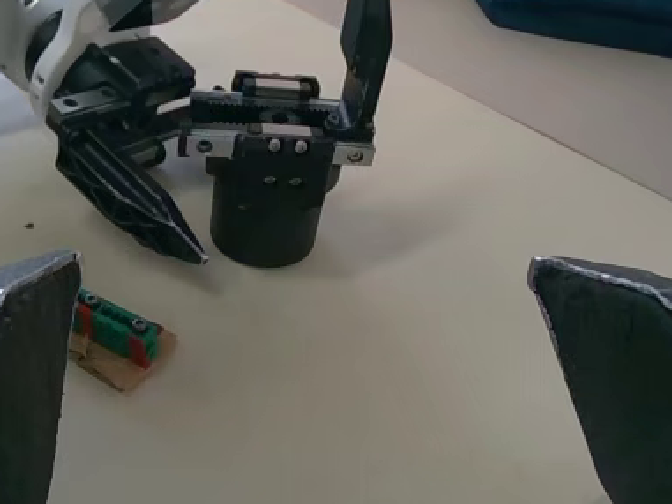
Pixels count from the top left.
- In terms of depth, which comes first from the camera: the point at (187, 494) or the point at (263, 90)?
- The point at (187, 494).
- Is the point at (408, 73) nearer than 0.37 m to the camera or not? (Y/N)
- N.
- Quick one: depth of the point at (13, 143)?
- The camera is 0.322 m from the point at (13, 143).
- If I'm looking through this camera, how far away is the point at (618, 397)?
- Somewhere near 0.088 m.
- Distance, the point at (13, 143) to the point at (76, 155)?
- That's roughly 0.074 m.
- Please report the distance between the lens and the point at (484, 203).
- About 0.355 m.
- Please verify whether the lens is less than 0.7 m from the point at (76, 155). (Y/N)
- Y.
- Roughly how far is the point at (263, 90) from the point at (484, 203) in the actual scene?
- Somewhere around 0.134 m.
